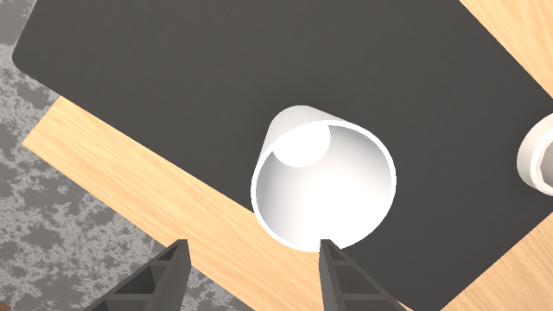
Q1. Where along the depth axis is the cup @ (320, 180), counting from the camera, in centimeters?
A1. around 27.8 centimeters

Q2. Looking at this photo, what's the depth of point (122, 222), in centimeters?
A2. around 109.8 centimeters

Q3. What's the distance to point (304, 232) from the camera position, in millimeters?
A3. around 221 millimeters

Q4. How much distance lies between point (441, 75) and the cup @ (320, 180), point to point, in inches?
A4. around 5.9 inches

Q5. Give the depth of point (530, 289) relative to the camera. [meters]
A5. around 0.390 meters

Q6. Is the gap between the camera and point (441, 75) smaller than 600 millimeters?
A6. yes

